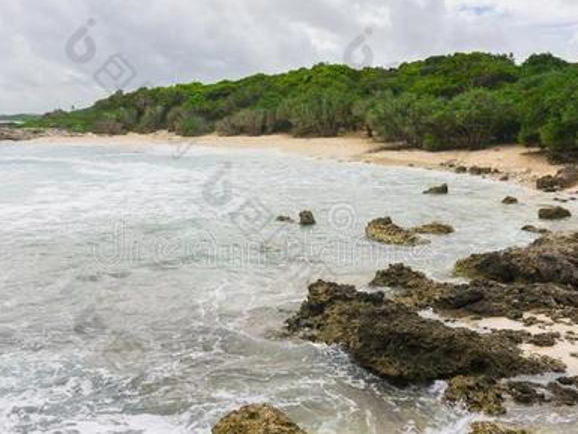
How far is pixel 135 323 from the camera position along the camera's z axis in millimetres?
11585

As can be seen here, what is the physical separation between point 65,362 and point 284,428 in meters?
4.29

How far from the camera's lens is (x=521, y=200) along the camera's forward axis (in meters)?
25.8

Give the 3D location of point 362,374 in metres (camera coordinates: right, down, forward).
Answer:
(1.02, 2.19, 9.34)

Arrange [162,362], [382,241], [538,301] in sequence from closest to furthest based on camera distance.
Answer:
[162,362] < [538,301] < [382,241]

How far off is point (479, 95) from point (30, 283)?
110ft

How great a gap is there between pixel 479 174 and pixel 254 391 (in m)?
28.6

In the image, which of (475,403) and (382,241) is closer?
(475,403)

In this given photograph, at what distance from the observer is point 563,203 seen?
24664 mm

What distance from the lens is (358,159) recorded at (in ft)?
147

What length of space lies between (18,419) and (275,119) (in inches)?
2352

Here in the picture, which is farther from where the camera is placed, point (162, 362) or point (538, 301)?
point (538, 301)

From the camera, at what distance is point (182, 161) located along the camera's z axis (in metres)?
48.3

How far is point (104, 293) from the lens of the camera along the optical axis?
525 inches

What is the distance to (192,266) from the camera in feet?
51.3

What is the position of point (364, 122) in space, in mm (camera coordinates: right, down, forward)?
(6032, -7622, 54408)

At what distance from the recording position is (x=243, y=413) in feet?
24.2

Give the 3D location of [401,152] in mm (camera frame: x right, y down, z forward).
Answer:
(7707, -4426, 46370)

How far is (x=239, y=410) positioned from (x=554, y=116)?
3178 centimetres

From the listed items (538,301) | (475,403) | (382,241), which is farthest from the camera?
(382,241)

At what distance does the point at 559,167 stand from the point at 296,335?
90.3 ft

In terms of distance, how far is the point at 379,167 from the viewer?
40365mm

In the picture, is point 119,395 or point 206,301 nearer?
point 119,395
